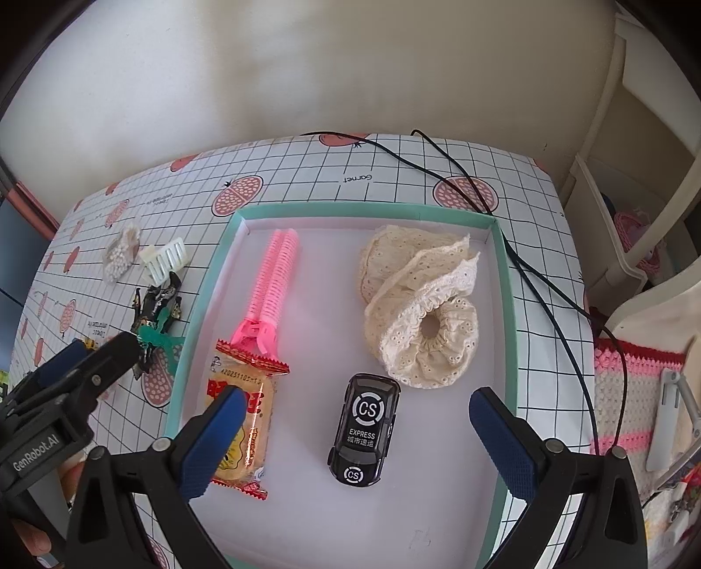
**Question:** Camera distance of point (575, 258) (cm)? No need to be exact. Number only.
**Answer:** 20

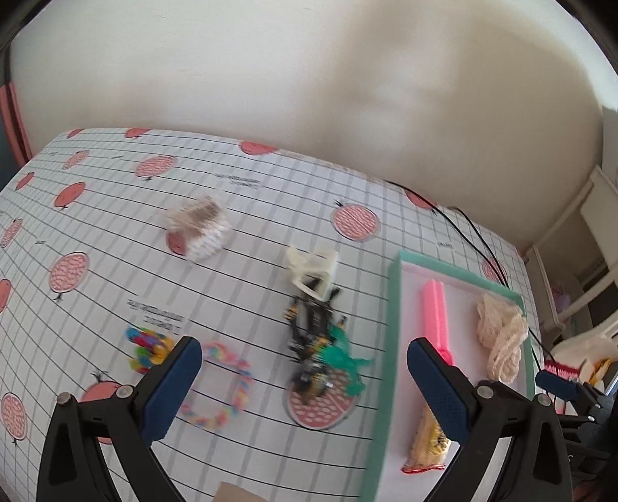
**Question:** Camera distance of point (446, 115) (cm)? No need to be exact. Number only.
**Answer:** 34

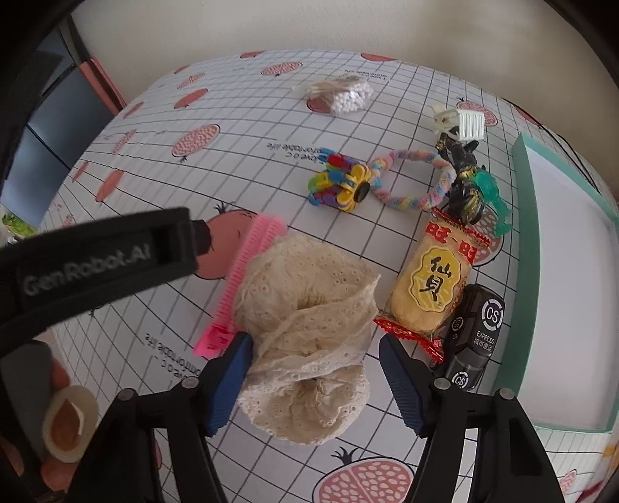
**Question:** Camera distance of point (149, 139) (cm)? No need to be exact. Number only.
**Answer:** 29

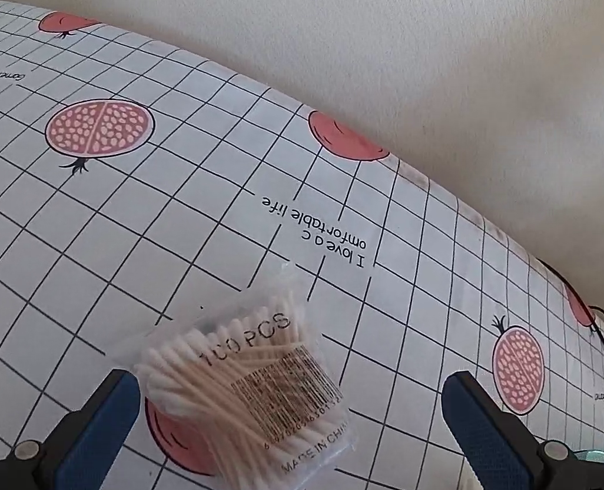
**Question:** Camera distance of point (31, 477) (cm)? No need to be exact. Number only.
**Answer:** 5

